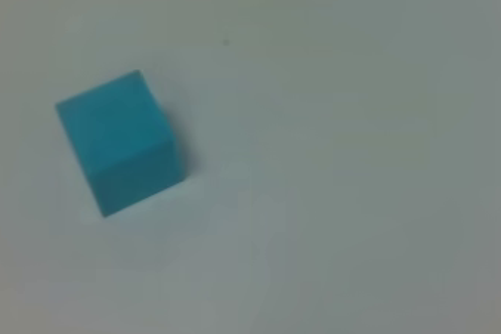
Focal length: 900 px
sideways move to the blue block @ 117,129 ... 2 in to the left
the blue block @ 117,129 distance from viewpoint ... 15 in
